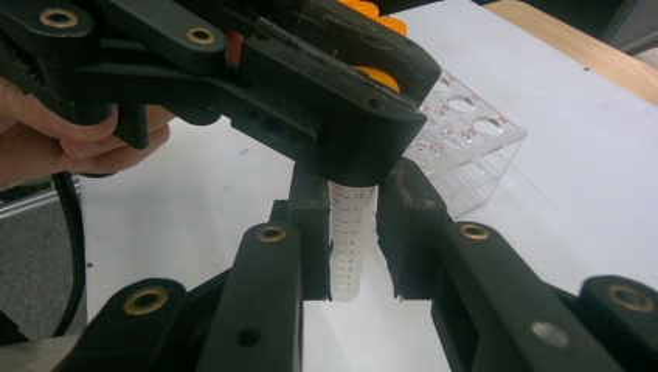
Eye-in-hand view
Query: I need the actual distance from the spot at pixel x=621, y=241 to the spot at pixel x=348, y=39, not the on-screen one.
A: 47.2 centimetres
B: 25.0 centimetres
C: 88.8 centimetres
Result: B
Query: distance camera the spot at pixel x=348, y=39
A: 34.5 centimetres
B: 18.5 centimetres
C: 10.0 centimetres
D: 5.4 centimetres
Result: C
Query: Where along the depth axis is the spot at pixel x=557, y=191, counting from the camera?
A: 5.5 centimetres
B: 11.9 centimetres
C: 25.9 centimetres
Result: C
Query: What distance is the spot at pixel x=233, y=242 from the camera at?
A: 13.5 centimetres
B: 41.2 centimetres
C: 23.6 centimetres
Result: C
